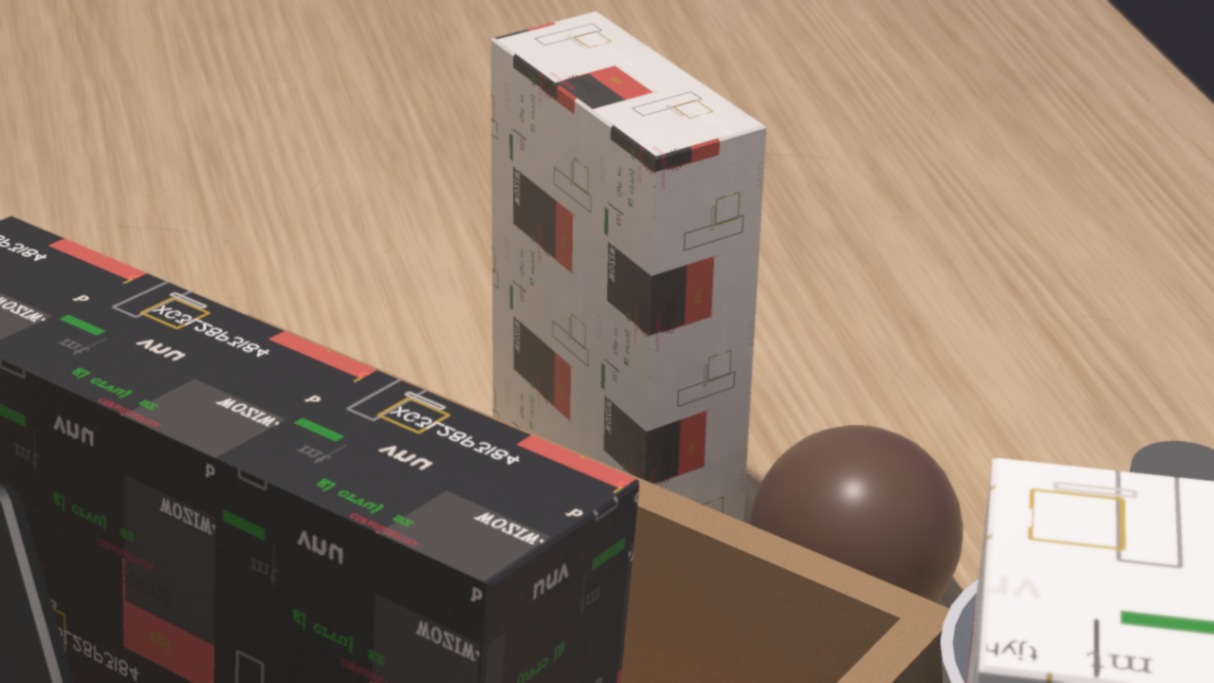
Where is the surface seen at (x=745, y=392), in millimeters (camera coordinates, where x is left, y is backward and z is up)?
(-44, -799, -16)

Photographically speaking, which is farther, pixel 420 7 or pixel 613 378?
pixel 420 7

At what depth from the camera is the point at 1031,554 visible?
396 mm

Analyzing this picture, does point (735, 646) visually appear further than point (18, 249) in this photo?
Yes

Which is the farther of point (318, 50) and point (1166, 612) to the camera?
point (318, 50)

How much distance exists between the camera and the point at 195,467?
57.4 centimetres

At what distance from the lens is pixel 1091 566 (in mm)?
394

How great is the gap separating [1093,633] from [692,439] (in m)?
0.419

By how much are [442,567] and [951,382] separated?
428 millimetres

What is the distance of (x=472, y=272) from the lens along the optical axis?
3.259 ft

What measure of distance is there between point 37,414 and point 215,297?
0.375 metres

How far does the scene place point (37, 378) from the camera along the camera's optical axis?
0.596 m

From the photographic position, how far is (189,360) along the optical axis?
1.994 ft

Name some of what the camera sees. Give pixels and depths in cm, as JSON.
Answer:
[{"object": "box", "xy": [624, 257], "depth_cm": 76.4}]

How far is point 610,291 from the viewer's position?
0.777 metres

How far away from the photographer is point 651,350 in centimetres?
76.7

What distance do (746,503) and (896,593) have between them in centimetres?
16.7

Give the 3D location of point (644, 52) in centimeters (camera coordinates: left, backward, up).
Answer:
(-1.2, -79.0, 9.0)
